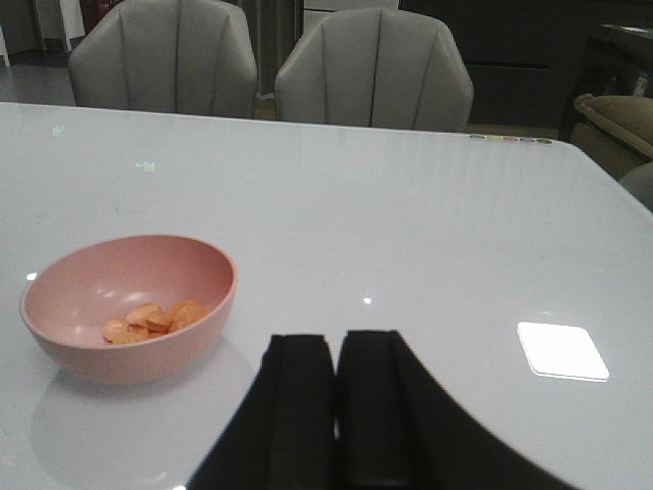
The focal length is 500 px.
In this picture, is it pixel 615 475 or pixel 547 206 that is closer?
pixel 615 475

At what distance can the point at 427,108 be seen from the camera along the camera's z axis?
124.5 centimetres

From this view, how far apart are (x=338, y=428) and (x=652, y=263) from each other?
0.517m

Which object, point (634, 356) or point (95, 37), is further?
point (95, 37)

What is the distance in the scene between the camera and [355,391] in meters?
0.099

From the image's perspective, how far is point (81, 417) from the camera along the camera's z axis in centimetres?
30.8

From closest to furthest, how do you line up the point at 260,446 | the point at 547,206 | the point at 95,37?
1. the point at 260,446
2. the point at 547,206
3. the point at 95,37

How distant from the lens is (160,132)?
0.821 meters

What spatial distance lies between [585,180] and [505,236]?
0.248 metres

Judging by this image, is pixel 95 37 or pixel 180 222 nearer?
pixel 180 222

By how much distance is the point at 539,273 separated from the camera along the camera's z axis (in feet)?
1.599

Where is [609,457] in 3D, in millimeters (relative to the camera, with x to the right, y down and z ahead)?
(170, 134, 301)

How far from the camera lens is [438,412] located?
3.37 inches

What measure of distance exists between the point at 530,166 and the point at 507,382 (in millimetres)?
481

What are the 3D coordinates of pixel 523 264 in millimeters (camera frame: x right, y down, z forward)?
(198, 31, 500)

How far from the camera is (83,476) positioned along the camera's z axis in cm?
27.4

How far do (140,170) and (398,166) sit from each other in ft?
1.170

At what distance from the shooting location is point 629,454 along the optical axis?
11.98 inches

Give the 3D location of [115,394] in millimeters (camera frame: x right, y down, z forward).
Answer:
(-133, 104, 325)

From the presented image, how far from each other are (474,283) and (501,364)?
10.9 cm

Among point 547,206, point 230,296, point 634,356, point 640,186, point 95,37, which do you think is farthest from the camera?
point 95,37

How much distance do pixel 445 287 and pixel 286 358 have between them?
36.8 cm

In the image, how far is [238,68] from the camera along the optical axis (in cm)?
124.8
